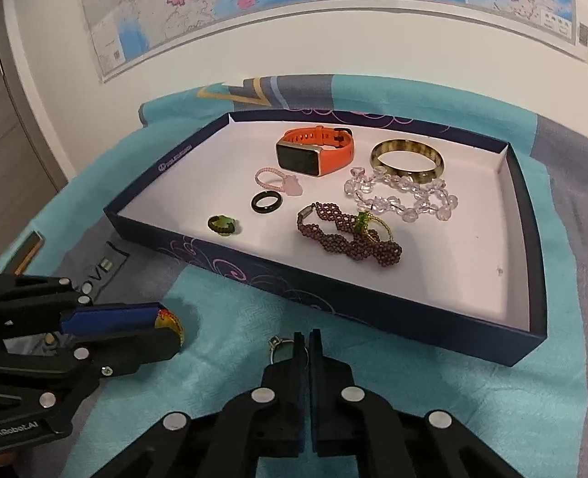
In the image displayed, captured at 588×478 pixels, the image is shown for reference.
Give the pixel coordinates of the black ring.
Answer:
[266,202]

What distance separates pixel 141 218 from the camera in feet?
0.721

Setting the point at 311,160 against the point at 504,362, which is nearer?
the point at 504,362

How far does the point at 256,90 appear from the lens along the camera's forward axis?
0.368 meters

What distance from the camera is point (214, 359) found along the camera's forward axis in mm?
126

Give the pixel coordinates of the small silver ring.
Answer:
[280,349]

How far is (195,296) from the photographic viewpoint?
0.513ft

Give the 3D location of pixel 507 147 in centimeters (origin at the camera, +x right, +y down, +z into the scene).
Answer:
(17.9, -8.5, 17.8)

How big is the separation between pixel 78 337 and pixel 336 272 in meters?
0.134

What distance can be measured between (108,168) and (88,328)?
0.350 meters

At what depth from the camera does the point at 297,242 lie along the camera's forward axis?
0.559ft

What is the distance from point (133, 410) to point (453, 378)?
0.523 ft

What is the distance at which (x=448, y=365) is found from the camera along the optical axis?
4.02 inches

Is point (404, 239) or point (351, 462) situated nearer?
point (351, 462)

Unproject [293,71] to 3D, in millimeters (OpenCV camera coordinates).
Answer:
(-2, -236, 343)

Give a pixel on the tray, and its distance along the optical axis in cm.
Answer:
(394, 321), 11.0 cm

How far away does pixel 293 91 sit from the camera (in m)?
0.345

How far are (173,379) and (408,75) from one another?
1.209 ft

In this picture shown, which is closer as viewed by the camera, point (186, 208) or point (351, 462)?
point (351, 462)

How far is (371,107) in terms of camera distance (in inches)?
12.06
